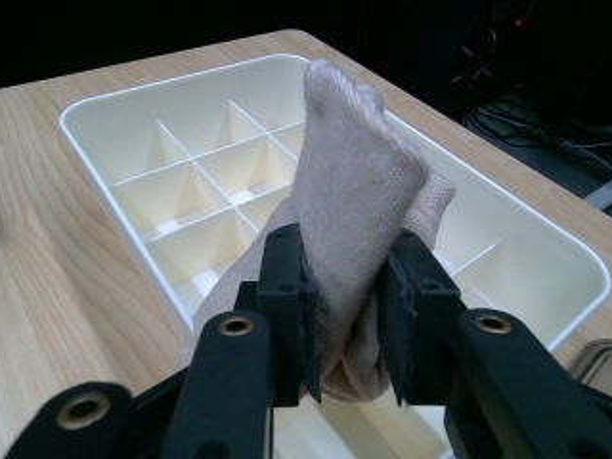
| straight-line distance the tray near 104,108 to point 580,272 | 31.3 centimeters |
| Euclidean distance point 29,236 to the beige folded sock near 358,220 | 29.0 centimeters |
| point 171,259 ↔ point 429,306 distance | 20.9 centimeters |
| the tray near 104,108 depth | 28.4 centimeters |
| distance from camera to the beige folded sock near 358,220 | 8.8 centimeters |
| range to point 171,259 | 25.4 centimeters |
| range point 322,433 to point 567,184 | 152.4 centimeters |
